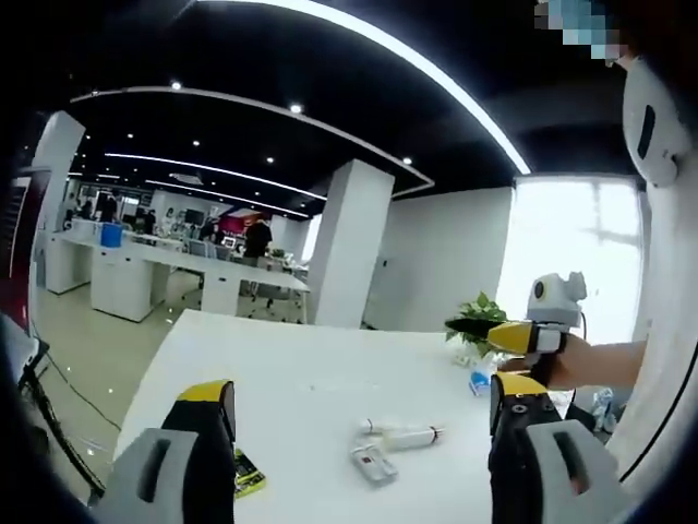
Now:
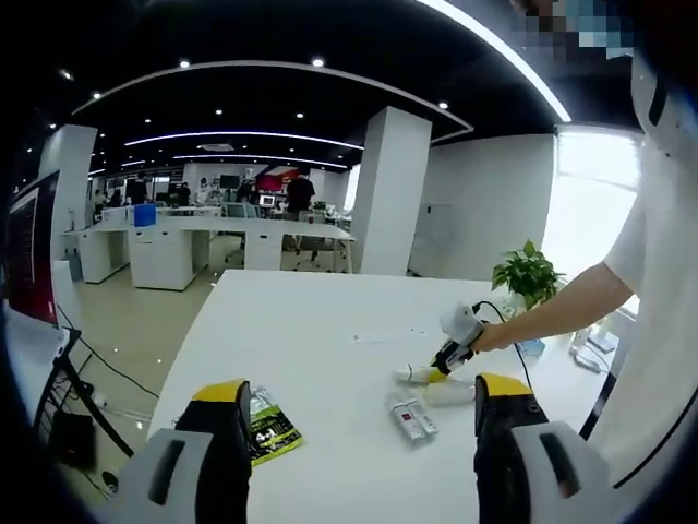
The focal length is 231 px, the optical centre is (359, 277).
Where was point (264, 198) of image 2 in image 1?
[226, 239]
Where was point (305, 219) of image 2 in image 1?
[264, 266]
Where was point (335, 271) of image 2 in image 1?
[289, 320]
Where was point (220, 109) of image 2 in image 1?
[198, 141]
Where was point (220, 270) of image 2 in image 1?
[177, 307]
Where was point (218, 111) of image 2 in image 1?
[195, 142]
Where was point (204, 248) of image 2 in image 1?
[163, 282]
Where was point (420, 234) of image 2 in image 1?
[375, 287]
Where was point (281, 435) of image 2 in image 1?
[246, 476]
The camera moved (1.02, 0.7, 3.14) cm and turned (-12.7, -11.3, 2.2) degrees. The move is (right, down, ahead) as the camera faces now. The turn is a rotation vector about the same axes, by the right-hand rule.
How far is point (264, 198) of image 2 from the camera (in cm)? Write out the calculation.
Match in image 1: (226, 239)
Lens distortion: too large to triangulate
Depth ≈ 451.2 cm
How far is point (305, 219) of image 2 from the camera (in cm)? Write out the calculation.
Match in image 1: (264, 266)
Lens distortion: small
With the camera's turn undone = (264, 266) rotated by (12.7, 11.3, -2.2) degrees = (310, 218)
Disparity in x = 310 - 305 = 5 px, too small to triangulate
Depth ≈ 328.3 cm
